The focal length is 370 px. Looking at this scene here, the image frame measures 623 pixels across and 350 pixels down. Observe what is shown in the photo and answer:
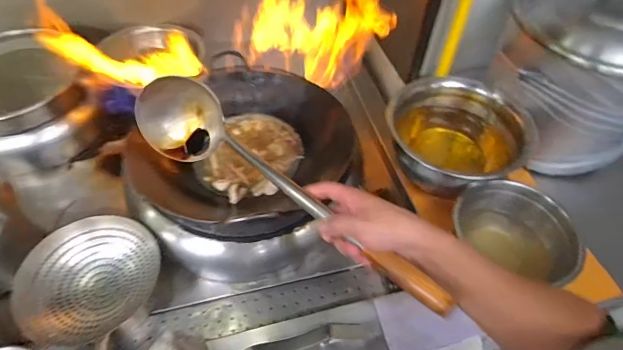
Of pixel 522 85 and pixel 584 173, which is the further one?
pixel 584 173

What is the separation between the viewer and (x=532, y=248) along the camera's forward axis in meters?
0.68

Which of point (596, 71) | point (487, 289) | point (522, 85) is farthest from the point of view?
point (522, 85)

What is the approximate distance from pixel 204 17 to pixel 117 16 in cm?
24.4

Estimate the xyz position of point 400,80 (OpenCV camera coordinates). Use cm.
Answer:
(23.8, -25.5, 100.2)

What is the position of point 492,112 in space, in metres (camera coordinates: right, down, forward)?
(0.389, -0.135, 0.805)

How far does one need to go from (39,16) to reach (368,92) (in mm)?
765

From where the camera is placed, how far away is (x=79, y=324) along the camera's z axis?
0.66m

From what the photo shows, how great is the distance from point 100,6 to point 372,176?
0.90 meters

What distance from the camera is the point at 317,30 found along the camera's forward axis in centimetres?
85.1

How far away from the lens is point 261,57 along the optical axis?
0.89 m

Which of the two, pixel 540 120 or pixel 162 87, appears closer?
pixel 162 87

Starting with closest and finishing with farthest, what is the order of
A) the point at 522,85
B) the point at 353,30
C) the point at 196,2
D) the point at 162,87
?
1. the point at 162,87
2. the point at 522,85
3. the point at 353,30
4. the point at 196,2

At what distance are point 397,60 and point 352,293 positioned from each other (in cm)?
62.4

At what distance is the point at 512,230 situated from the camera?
2.296 feet

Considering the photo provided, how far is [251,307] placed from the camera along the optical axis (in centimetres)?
71.6

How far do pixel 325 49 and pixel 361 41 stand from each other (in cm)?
9.0

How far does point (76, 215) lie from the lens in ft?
2.96

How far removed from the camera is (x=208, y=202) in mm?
745

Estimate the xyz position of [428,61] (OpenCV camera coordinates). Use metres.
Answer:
(0.287, -0.278, 0.917)

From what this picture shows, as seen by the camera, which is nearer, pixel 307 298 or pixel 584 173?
pixel 307 298

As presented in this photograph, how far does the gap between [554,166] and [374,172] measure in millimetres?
424

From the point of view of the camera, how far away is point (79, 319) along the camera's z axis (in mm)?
672
